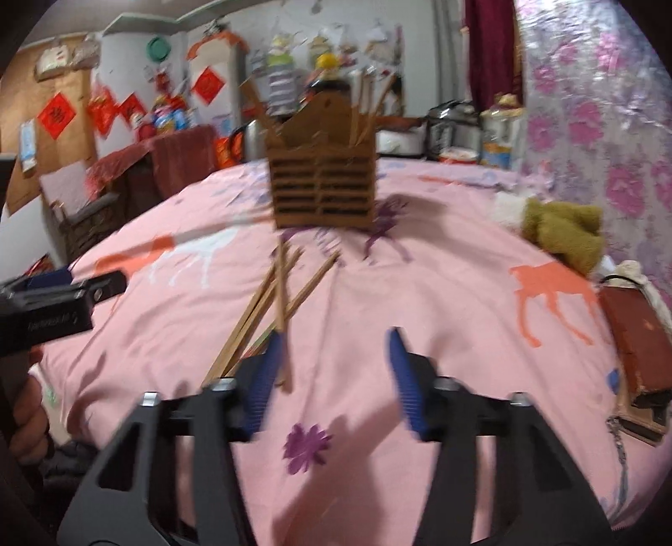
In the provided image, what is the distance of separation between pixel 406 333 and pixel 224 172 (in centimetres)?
77.6

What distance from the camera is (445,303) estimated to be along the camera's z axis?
21.3 centimetres

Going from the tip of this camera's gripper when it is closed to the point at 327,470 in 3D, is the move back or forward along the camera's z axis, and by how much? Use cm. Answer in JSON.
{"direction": "back", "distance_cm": 2.5}

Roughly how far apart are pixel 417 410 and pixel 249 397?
51mm

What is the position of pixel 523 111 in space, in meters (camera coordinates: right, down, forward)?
(0.559, -0.468, 0.507)

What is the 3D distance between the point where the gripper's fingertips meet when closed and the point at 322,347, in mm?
60

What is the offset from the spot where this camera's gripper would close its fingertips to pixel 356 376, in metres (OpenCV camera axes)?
(0.012, 0.035, 0.032)

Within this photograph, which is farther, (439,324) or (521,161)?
(521,161)

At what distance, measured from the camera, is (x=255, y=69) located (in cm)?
199.6

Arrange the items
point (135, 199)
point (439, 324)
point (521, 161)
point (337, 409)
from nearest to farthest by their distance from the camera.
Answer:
point (337, 409) < point (439, 324) < point (521, 161) < point (135, 199)

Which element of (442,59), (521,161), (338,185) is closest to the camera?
(338,185)

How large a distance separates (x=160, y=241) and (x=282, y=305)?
0.871 feet

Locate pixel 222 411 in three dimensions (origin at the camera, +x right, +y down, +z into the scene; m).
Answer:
(-0.033, 0.042, 0.062)

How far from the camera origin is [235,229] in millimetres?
371

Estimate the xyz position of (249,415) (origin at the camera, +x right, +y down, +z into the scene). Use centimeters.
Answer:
(-2.5, 4.3, 6.4)

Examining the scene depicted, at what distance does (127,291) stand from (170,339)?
0.442ft

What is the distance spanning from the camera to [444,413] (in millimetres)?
62

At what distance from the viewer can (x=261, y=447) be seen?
118 millimetres

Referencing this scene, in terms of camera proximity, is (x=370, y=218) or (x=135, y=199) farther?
(x=135, y=199)

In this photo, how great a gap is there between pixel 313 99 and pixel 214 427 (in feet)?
1.275

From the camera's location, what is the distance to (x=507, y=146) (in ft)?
2.021

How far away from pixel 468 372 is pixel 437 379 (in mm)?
105

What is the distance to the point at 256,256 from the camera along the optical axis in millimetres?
304

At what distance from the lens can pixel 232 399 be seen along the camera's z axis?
68 millimetres

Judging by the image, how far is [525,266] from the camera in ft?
0.824

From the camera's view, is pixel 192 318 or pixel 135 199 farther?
pixel 135 199

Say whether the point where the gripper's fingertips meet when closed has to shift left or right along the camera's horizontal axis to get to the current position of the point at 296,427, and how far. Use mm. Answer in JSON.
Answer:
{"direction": "left", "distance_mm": 24}
